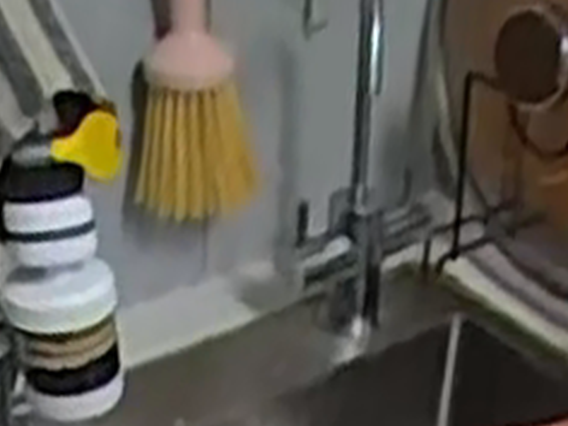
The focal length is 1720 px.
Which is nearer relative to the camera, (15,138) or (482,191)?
(15,138)

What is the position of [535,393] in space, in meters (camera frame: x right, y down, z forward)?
(0.156, 0.112, 1.060)

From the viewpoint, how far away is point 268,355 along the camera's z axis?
103.3 cm

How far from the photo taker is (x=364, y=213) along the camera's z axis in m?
1.03

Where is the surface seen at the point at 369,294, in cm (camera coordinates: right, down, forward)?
(5.3, 5.0, 105.6)

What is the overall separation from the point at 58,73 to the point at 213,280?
1.504ft

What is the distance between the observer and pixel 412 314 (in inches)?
41.80

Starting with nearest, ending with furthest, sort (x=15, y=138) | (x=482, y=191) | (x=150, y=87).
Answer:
(x=15, y=138), (x=150, y=87), (x=482, y=191)

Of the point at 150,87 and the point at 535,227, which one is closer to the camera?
the point at 150,87

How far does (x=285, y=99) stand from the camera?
3.521 ft

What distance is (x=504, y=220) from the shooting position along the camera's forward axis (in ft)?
3.67

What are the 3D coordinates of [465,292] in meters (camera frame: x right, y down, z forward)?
(0.116, 0.051, 1.099)

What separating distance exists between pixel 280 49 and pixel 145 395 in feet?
0.73

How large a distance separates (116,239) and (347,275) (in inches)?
5.58

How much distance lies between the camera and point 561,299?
3.456 feet

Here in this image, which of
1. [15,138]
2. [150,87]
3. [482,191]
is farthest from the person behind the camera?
[482,191]

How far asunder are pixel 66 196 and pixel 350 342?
0.42 m

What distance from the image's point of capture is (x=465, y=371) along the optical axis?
1.07 metres

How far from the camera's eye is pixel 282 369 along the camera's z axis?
1027 mm

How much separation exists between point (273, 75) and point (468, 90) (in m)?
0.12

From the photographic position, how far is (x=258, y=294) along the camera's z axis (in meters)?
1.06

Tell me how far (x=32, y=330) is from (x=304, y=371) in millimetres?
385

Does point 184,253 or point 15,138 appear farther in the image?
point 184,253
